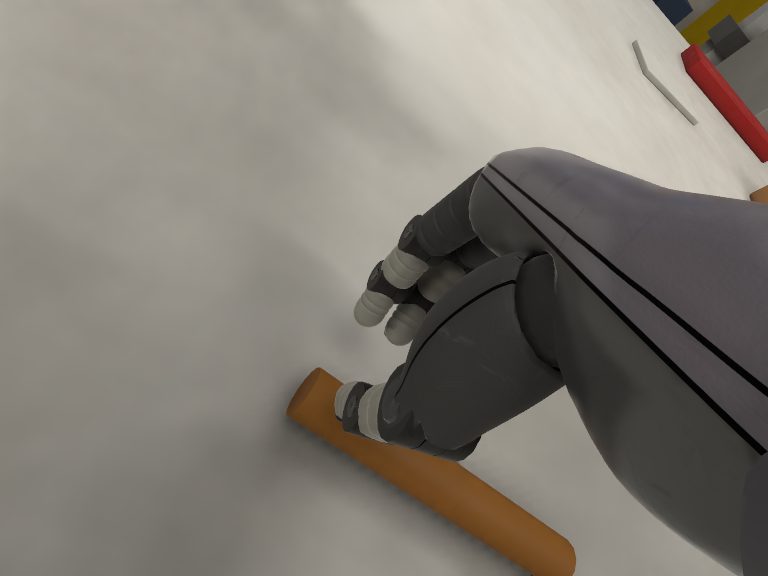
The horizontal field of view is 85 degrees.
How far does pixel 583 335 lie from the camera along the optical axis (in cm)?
6.0

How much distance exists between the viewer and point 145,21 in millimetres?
287

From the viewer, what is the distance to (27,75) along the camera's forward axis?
22.7 centimetres

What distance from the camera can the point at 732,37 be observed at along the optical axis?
2.937 m

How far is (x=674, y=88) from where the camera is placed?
124.5 cm

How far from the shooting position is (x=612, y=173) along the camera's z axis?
0.275 ft

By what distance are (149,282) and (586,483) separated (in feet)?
1.144

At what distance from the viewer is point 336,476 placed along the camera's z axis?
228 millimetres

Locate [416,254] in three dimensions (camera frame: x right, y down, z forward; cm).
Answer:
(1.2, -1.3, 15.9)

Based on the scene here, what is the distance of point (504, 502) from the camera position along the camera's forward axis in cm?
24.8

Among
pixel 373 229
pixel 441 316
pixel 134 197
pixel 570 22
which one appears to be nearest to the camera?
pixel 441 316

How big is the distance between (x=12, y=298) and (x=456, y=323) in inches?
8.03

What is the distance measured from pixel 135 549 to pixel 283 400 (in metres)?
0.088

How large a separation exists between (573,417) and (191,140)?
0.367 meters

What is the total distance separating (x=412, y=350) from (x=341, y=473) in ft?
0.537

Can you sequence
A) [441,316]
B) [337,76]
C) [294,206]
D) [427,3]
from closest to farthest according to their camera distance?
1. [441,316]
2. [294,206]
3. [337,76]
4. [427,3]

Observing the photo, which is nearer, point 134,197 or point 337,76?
point 134,197

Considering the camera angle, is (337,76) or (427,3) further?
(427,3)

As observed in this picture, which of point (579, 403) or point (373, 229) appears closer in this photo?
point (579, 403)

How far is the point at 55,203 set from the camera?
20.8cm

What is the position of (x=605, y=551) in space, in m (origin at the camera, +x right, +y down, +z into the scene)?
(0.168, 0.200, 0.316)

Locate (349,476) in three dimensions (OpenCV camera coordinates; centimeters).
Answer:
(-1.9, 10.5, 23.2)

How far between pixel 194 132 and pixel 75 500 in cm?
21.3
